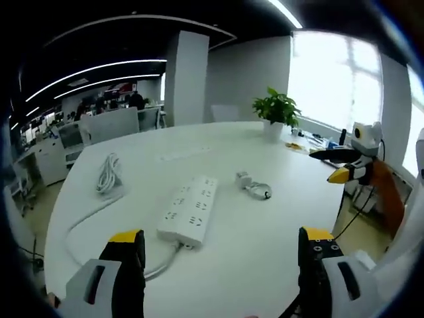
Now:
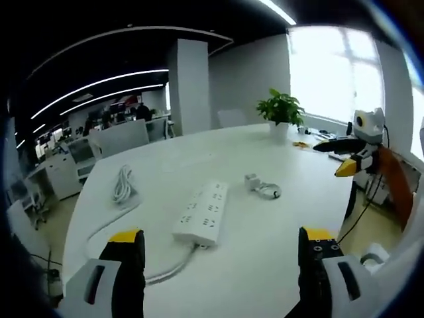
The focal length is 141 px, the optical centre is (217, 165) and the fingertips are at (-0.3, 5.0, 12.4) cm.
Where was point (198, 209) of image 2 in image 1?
[184, 206]
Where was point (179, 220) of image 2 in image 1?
[163, 216]
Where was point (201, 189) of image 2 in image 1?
[189, 183]
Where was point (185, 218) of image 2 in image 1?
[171, 214]
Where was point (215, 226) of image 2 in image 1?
[202, 225]
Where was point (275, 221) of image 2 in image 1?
[265, 222]
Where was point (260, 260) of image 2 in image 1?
[247, 263]
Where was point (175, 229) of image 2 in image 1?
[159, 226]
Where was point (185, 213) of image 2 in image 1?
[171, 209]
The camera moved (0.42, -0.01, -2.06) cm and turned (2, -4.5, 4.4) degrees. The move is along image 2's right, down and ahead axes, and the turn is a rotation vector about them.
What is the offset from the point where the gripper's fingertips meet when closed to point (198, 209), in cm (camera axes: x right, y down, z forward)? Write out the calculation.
Same point in image 1: (184, 206)
Lens distortion: small
With the camera's turn undone = (184, 206) rotated by (-2, 4.5, -4.4) degrees = (199, 213)
Shift in y = 213 − 209 = 4 px, too small to triangulate
Depth by eye ≈ 30.2 cm
Right of the camera ≈ -4.4 cm
Down from the camera ≈ 9.9 cm
From the fingertips = (right, down, depth) − fingertips = (-4.4, 9.9, 30.2) − (-0.3, 5.0, 12.4) = (-4.1, 4.9, 17.8) cm
Between the fingers? no
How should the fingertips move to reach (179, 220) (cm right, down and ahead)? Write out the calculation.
Same point in image 1: (163, 216)
Lens distortion: small
With the camera's turn undone = (163, 216) rotated by (-2, 4.5, -4.4) degrees = (179, 224)
Shift in y = 224 − 220 = 4 px, too small to triangulate
Depth by eye ≈ 28.3 cm
Right of the camera ≈ -8.4 cm
Down from the camera ≈ 12.0 cm
From the fingertips = (right, down, depth) − fingertips = (-8.4, 12.0, 28.3) − (-0.3, 5.0, 12.4) = (-8.1, 7.0, 15.9) cm
Between the fingers? no
